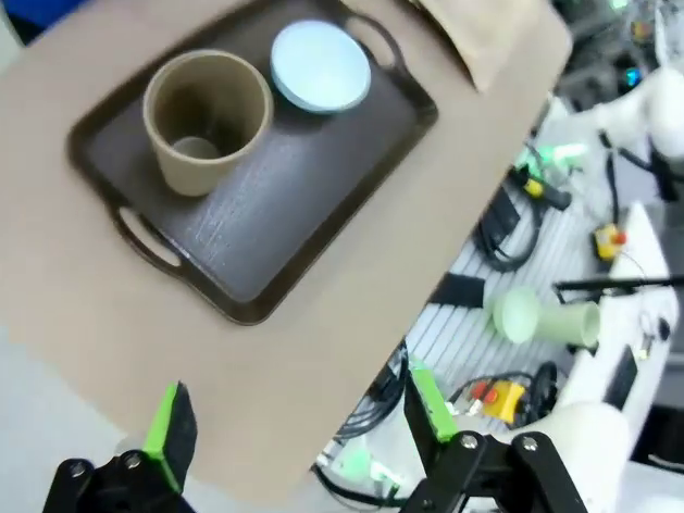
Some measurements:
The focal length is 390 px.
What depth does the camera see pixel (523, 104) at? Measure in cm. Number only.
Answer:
64.1
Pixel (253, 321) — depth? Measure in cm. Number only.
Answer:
38.5
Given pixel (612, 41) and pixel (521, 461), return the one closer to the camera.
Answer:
pixel (521, 461)
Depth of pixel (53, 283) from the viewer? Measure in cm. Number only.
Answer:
32.2
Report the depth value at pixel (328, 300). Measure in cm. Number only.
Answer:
45.1
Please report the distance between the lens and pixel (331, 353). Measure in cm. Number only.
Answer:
44.8
